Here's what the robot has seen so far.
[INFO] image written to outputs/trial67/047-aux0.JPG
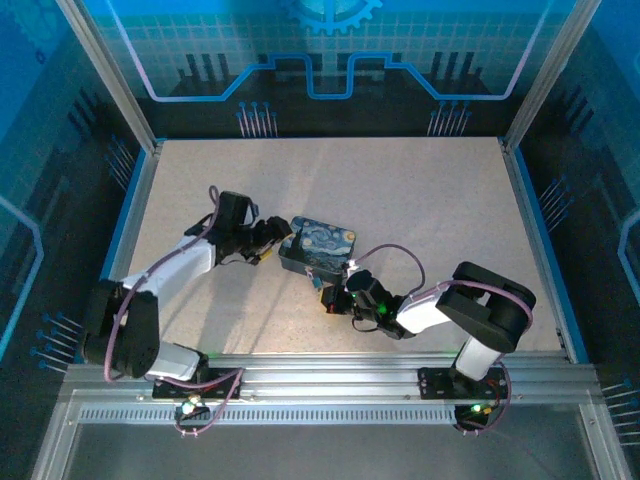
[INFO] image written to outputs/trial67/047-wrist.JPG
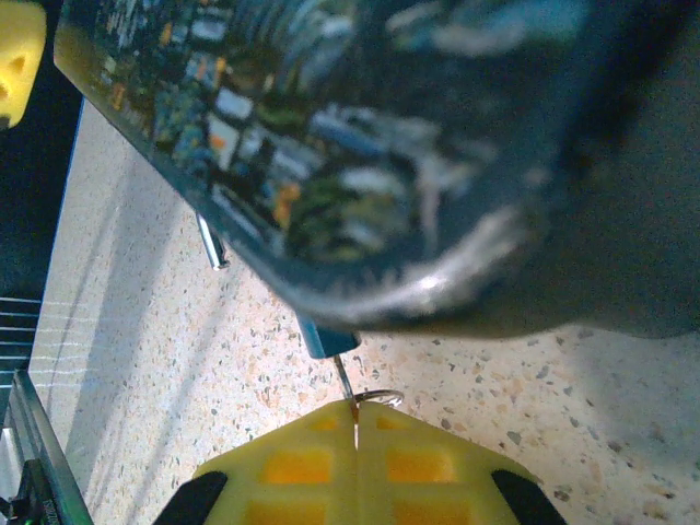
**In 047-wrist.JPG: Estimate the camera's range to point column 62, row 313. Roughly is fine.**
41 cm

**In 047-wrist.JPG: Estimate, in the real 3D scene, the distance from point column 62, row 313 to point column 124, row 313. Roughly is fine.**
19 cm

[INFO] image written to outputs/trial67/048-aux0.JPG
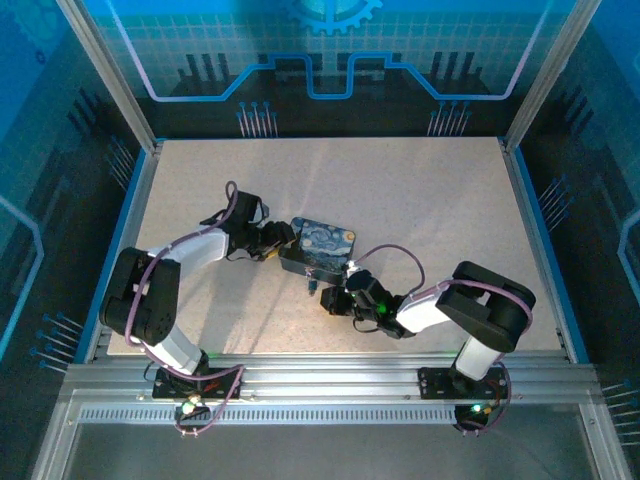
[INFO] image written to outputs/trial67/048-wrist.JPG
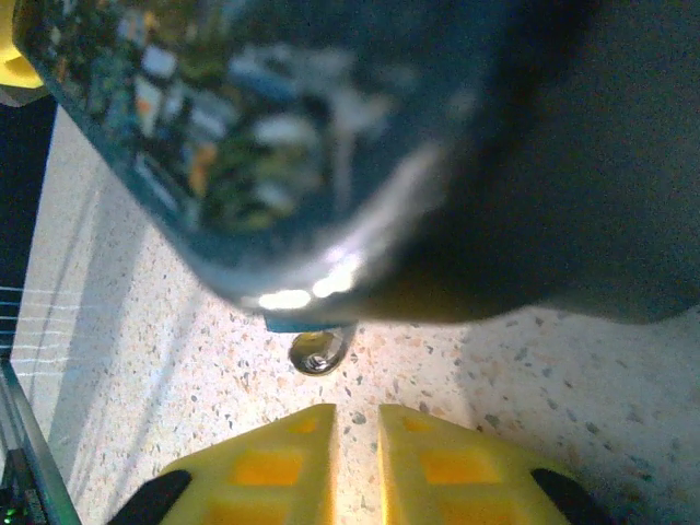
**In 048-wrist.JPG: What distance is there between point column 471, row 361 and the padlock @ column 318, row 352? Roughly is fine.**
5 cm

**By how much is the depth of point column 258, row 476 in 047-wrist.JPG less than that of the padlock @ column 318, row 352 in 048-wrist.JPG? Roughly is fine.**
6 cm

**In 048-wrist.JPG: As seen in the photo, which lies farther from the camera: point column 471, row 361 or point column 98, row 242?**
Point column 98, row 242

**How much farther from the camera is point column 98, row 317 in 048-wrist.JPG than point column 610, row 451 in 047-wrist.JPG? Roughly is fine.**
20 cm

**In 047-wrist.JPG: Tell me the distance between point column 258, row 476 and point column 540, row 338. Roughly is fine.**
6 cm

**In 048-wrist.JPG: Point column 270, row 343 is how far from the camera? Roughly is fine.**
14 cm

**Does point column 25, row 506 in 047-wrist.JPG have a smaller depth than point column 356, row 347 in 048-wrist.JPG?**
No

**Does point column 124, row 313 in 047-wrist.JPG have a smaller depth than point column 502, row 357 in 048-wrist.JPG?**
No

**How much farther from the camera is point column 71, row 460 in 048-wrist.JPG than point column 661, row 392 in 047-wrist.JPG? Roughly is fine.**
20 cm

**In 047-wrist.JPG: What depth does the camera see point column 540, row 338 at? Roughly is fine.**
9 cm

